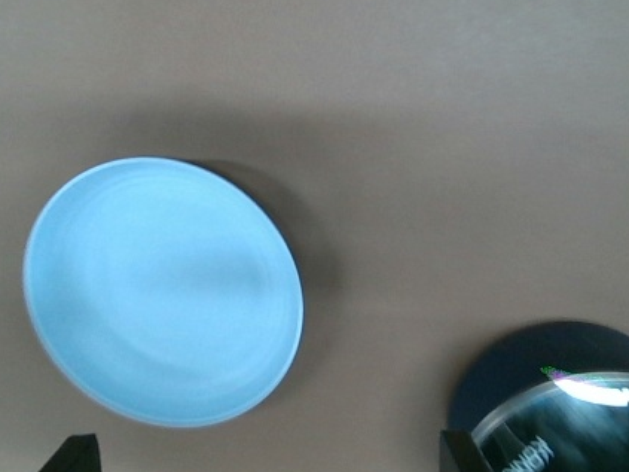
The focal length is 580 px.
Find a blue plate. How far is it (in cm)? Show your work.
Location: (164, 286)
Edge pixels: (60, 189), (267, 395)
Size in the image = sqrt((267 - 60)^2 + (395 - 189)^2) = 292 px
Physical size: about 19.9 cm
Depth = focal length * physical size / size in the image = 580 * 19.9 / 292 = 39.5 cm
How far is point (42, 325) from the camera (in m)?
0.42
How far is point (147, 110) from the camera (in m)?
0.39
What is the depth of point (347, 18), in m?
0.36
